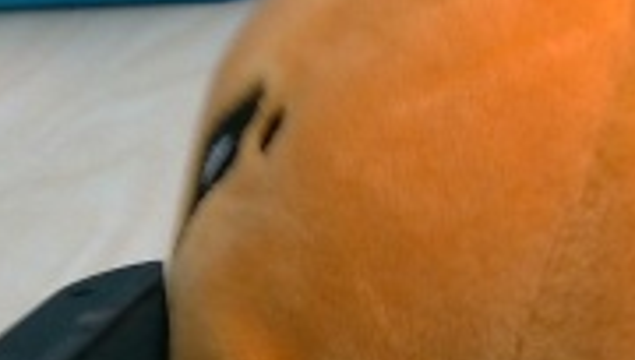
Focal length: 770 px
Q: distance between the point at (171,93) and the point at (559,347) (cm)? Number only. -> 20
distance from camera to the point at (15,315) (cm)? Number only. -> 18
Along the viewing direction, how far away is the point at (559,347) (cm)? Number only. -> 6
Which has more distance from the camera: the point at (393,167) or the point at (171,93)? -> point at (171,93)
